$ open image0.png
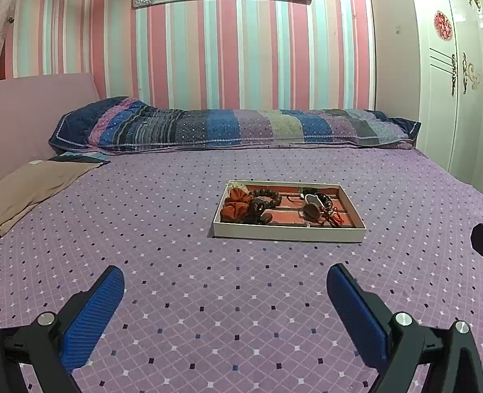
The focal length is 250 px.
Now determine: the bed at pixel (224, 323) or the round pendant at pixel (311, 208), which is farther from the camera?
the round pendant
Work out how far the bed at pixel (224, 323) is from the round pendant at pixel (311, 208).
roughly 35.0 centimeters
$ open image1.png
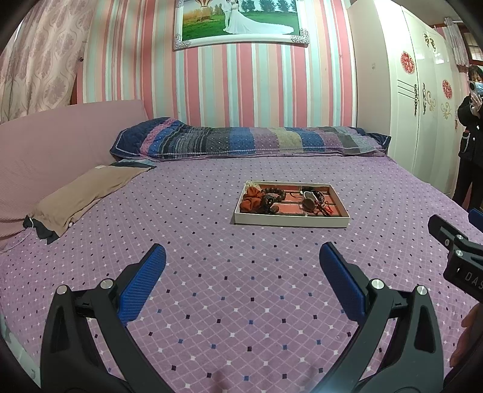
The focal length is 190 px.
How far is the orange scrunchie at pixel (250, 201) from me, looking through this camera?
roughly 58.7 centimeters
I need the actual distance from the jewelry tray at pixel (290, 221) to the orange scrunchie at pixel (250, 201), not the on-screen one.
roughly 14.6 centimeters
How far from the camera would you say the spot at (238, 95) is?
roughly 165.8 centimeters
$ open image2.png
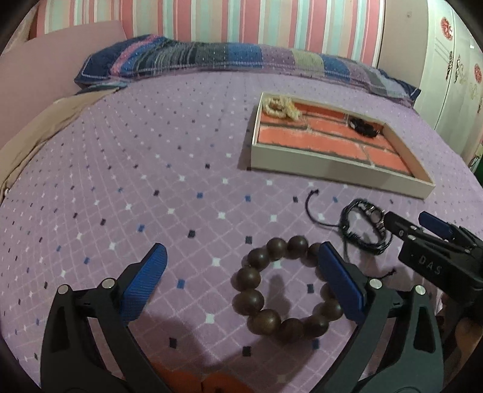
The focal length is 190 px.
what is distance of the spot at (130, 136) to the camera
roughly 30.5 centimeters
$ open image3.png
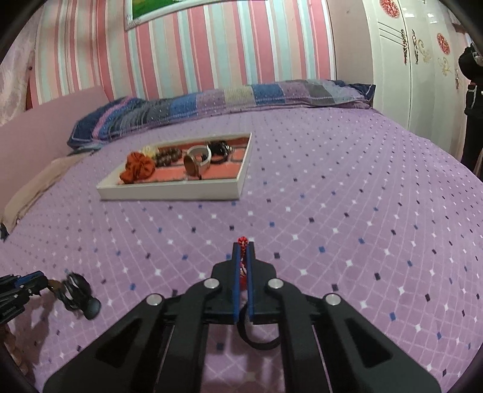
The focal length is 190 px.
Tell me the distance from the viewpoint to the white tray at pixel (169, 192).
roughly 30.1 centimeters
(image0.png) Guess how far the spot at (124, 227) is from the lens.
roughly 54.9 centimeters
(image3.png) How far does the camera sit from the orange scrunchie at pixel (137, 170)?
roughly 38.2 centimeters
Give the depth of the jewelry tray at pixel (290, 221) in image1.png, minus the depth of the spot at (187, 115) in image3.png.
-44.7 centimeters
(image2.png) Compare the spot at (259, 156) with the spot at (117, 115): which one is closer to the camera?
the spot at (259, 156)
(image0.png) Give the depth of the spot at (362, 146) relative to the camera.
roughly 127.5 centimeters
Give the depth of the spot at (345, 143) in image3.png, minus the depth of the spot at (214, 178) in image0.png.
-39.4 centimeters
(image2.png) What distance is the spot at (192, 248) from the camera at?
roughly 15.9 centimeters
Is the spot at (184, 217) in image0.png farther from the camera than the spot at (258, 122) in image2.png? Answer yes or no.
yes
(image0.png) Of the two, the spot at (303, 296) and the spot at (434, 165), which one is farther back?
the spot at (434, 165)
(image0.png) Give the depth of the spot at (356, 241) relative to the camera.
roughly 49.6 centimeters
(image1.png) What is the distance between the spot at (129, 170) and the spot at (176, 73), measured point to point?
roughly 123.7 centimeters
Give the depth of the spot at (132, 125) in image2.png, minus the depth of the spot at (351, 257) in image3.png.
16.4 centimeters
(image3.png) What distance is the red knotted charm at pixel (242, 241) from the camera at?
roughly 12.8 centimeters
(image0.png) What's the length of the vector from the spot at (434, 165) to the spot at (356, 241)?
roughly 98.7 centimeters
